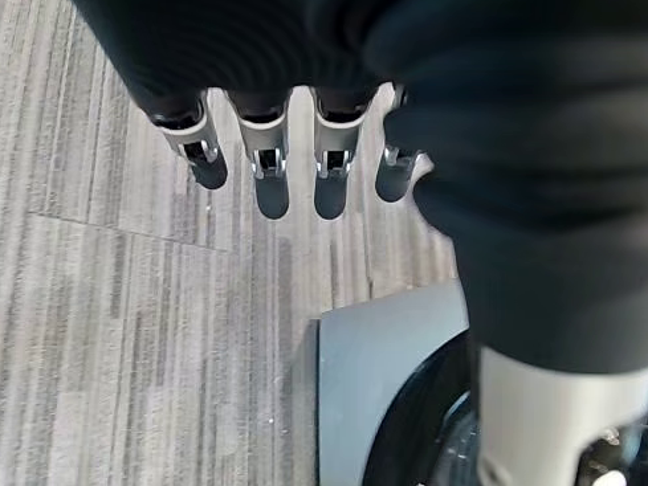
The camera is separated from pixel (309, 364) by 70 centimetres.
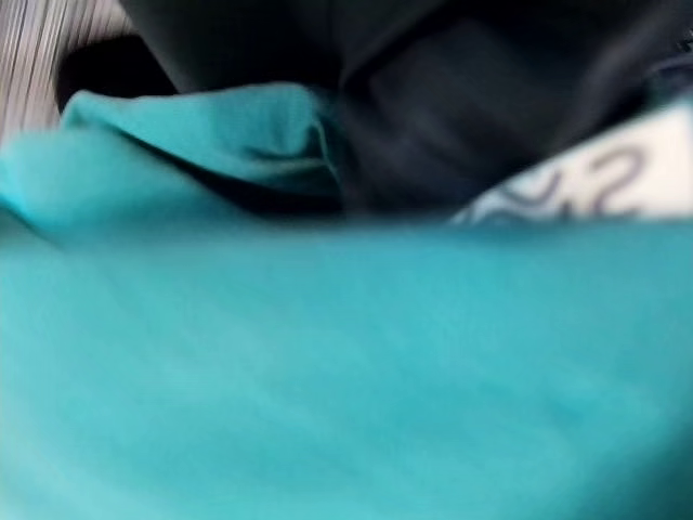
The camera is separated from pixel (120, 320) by 6 centimetres.
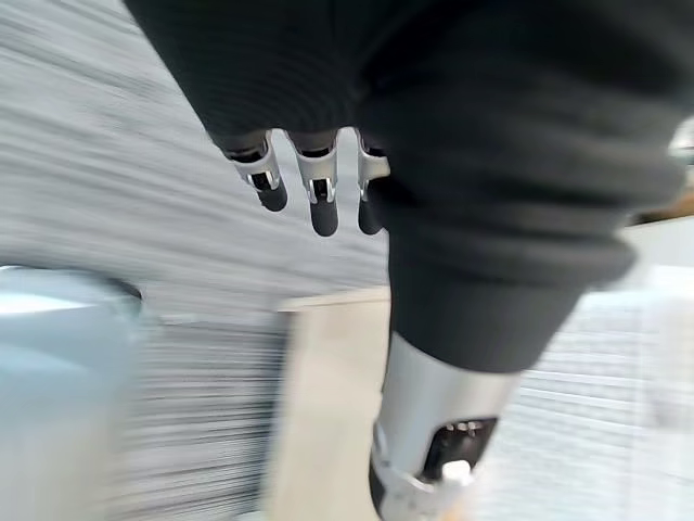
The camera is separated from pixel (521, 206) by 5 centimetres.
